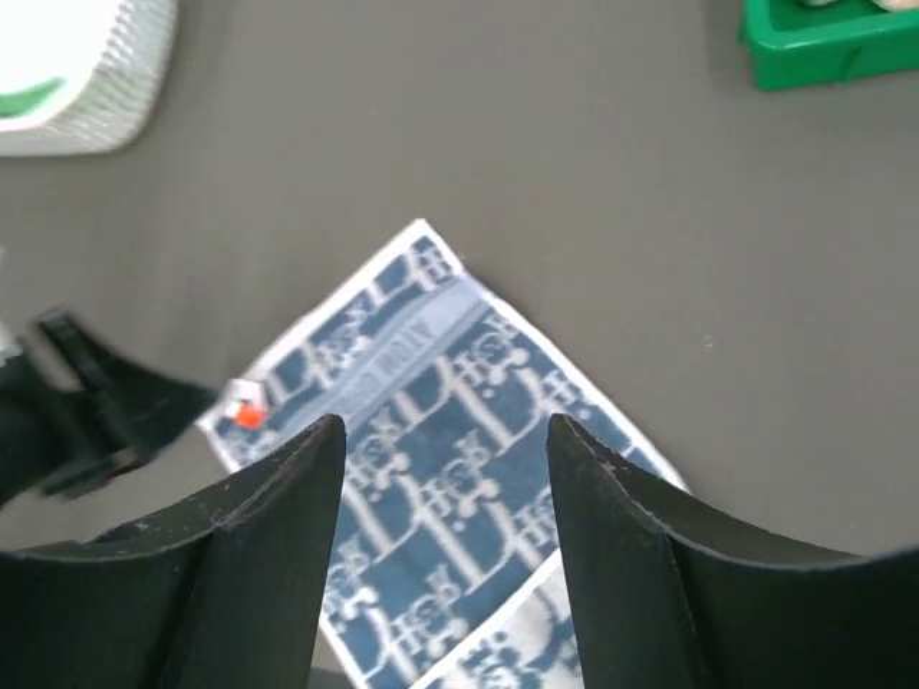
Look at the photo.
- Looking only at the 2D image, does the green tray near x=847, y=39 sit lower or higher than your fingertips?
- Higher.
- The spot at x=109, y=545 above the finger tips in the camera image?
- No.
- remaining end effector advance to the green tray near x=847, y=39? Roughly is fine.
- Around 261mm.
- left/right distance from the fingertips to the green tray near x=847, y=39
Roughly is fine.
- 228mm right.
